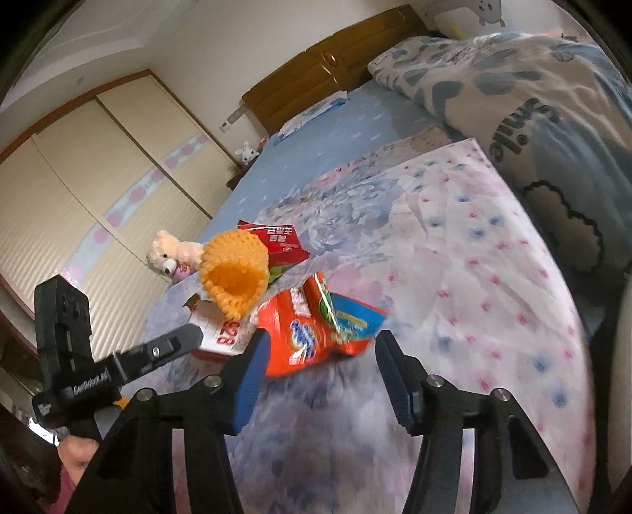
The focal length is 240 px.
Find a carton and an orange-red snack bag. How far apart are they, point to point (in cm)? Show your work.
Carton: pixel (221, 331), depth ≈ 18.2 cm
Orange-red snack bag: pixel (316, 324), depth ≈ 15.0 cm
Difference across the image ≈ 8.0 cm
Depth difference = 18.2 − 15.0 = 3.2 cm
Total distance = √(difference across the image² + depth difference²) = √(8.0² + 3.2²) = 8.6 cm
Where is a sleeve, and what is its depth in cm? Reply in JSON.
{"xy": [232, 273], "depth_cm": 16.3}
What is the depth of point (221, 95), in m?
1.804
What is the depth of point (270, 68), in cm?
158.9
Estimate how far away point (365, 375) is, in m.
0.141
